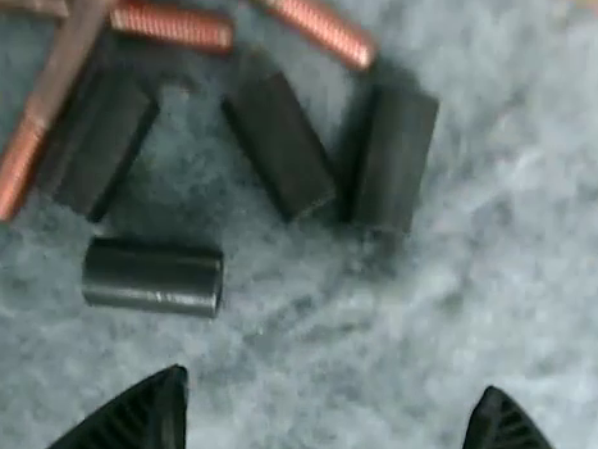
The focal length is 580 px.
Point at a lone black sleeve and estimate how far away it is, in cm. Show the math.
Position in the image: (154, 277)
Opposite edges: (82, 267), (222, 283)
Apparent span = √((222 − 82)² + (283 − 267)²) = 141 px
Actual span ≈ 3.5 cm
Distance = focal length × actual span ÷ apparent span = 580 × 3.5 ÷ 141 = 14.4 cm
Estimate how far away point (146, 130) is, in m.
0.145
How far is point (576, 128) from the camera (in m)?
0.149
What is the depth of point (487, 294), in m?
0.153
